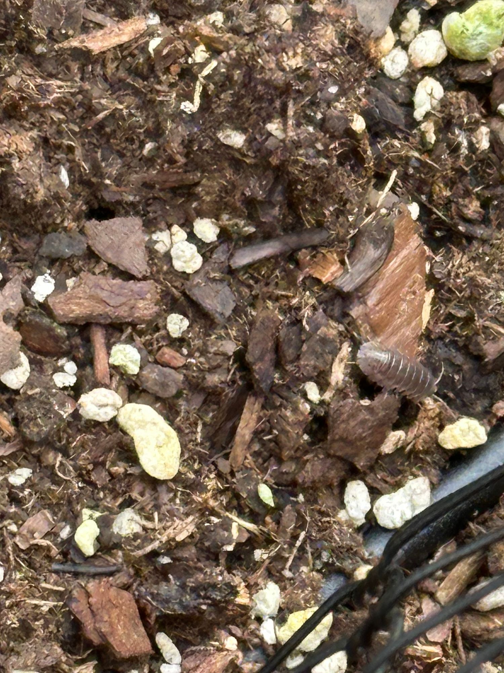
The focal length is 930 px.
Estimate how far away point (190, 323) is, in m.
0.127
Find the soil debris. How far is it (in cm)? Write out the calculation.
Pixel: (105, 301)
Opposite edges: (49, 303), (156, 298)
Apparent size = √((156 − 49)² + (303 − 298)²) = 107 px
Real size ≈ 1.4 cm
Distance = focal length × real size / apparent size = 930 × 1.4 / 107 = 12.2 cm
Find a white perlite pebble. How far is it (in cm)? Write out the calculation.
Pixel: (151, 440)
Opposite edges: (129, 403), (174, 475)
Apparent size = √((174 − 129)² + (475 − 403)²) = 85 px
Real size ≈ 1.1 cm
Distance = focal length × real size / apparent size = 930 × 1.1 / 85 = 12.0 cm
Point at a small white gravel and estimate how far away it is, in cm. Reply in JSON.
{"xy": [403, 503], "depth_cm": 12.9}
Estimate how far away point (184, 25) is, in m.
0.123
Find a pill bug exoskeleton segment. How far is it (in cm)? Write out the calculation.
Pixel: (395, 370)
Opposite edges: (358, 352), (434, 391)
Apparent size = √((434 − 358)² + (391 − 352)²) = 85 px
Real size ≈ 1.2 cm
Distance = focal length × real size / apparent size = 930 × 1.2 / 85 = 13.1 cm
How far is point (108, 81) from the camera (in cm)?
12.2
